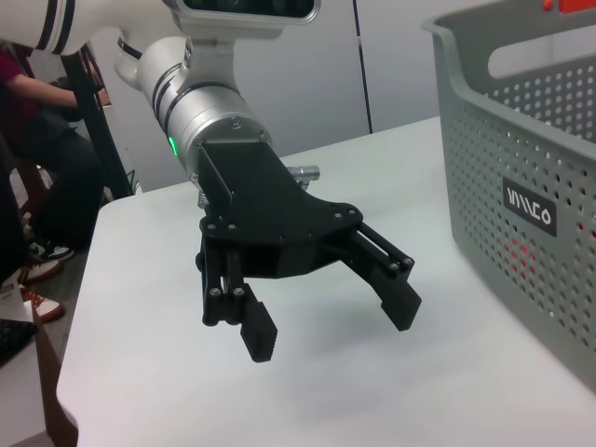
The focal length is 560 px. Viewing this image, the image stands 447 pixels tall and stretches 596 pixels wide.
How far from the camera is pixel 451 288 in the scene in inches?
18.12

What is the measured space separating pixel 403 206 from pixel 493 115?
10.15 inches

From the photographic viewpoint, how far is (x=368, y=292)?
1.563 ft

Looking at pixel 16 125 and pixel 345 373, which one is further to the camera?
pixel 16 125

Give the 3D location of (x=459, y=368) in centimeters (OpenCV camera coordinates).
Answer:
(10.5, 9.5, 38.2)

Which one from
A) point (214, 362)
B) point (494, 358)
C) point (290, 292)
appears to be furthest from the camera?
point (290, 292)

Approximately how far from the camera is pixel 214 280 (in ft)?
0.95

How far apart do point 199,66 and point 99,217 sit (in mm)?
400

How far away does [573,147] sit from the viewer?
0.28m

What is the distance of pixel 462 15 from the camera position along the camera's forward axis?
1.501 feet

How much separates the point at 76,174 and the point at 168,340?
1.86m

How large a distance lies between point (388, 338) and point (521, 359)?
92 mm

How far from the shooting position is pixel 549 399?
1.134 feet

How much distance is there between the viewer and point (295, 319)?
46.4 cm

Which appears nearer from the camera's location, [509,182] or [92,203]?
[509,182]

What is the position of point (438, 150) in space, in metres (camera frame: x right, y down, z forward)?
(0.170, -0.097, 0.715)

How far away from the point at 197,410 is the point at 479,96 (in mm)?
285

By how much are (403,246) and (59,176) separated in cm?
194.2

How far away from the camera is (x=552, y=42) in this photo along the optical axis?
889mm

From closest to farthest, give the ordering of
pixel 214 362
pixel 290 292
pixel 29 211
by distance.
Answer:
pixel 214 362
pixel 290 292
pixel 29 211

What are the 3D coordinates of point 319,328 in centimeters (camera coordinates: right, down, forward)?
(1.3, 8.0, 44.8)

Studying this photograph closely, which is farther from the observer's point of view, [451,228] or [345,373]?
[451,228]

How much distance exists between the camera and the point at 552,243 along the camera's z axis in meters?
0.33
